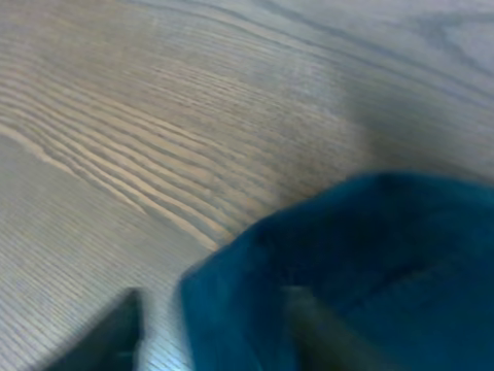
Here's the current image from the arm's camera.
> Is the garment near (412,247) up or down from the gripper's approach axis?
You'd move down.
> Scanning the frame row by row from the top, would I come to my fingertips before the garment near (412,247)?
No.
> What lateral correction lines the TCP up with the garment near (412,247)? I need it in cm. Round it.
Should be 13 cm to the right.
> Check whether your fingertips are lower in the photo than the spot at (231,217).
Yes.
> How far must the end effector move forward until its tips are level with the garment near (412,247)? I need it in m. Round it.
0.11 m along the approach axis.
